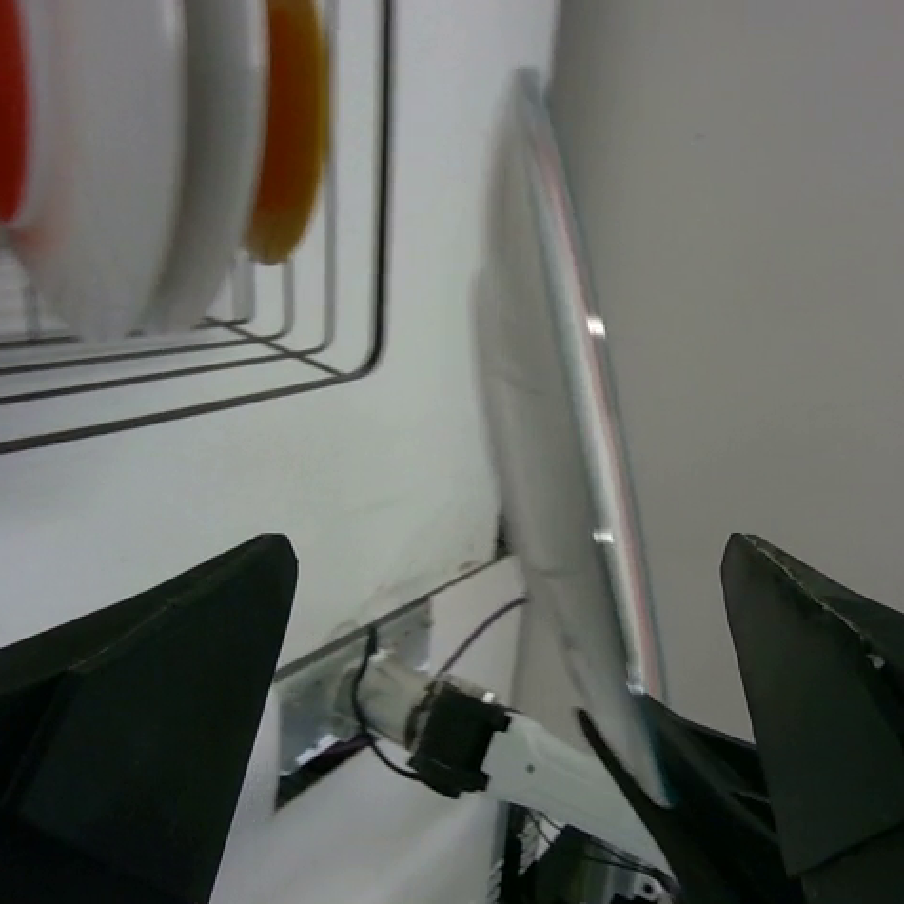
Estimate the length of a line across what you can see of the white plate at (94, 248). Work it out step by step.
Real span ≈ 4.1 cm
Edges: (52, 157), (180, 176)
Apparent span = √((180 − 52)² + (176 − 157)²) = 129 px
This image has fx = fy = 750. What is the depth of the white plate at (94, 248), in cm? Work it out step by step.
Distance = focal length × real span ÷ apparent span = 750 × 4.1 ÷ 129 = 23.8 cm
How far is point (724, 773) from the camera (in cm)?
20.7
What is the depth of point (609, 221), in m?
0.814
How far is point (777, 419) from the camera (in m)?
0.765
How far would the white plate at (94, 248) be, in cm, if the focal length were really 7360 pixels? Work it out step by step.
Distance = focal length × real span ÷ apparent span = 7360 × 4.1 ÷ 129 = 233.9 cm
